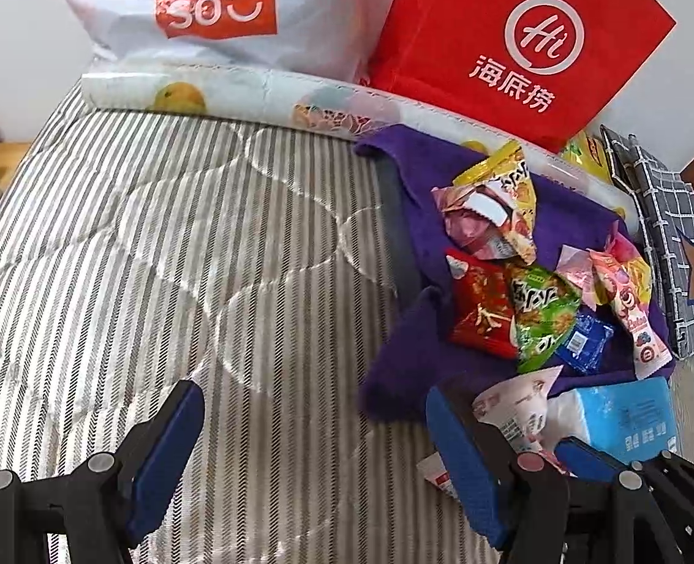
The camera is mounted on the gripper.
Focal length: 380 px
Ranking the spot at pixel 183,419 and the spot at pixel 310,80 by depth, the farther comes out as the spot at pixel 310,80.
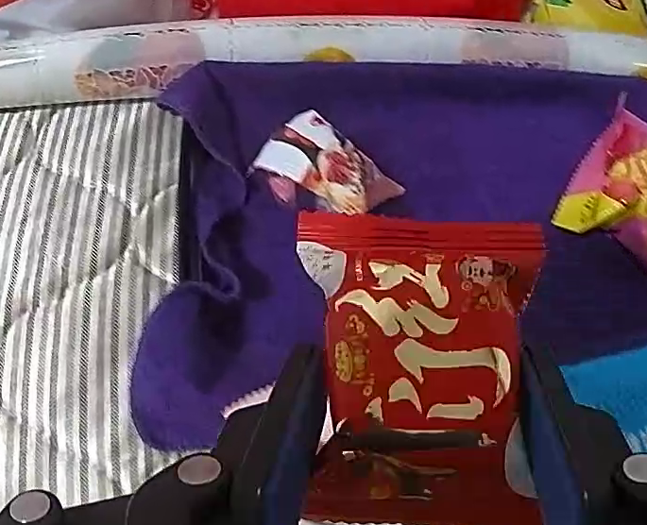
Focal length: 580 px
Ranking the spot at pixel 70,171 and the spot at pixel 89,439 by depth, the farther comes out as the spot at pixel 70,171.
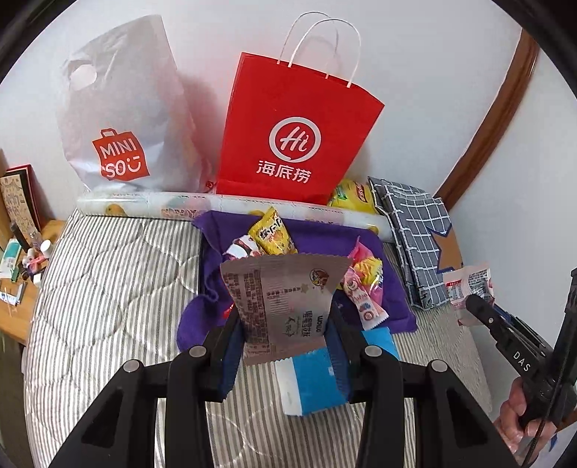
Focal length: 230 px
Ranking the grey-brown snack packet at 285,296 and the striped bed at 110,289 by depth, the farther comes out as the striped bed.
